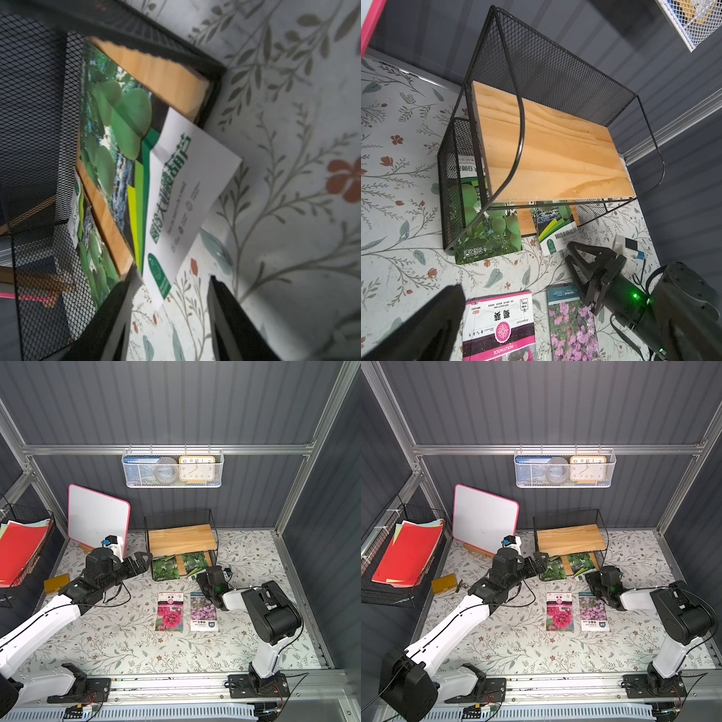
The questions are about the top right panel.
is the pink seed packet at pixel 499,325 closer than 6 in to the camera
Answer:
No
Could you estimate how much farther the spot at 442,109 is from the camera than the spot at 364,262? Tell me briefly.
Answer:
That's about 6.0 in.
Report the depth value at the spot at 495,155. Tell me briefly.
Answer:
8.9 in or so.
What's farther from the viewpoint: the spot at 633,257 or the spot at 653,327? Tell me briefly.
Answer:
The spot at 633,257 is the farther one.
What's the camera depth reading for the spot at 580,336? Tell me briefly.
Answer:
I'd estimate 14.5 in.
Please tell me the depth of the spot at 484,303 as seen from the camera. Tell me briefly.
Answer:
It's about 12.2 in away.
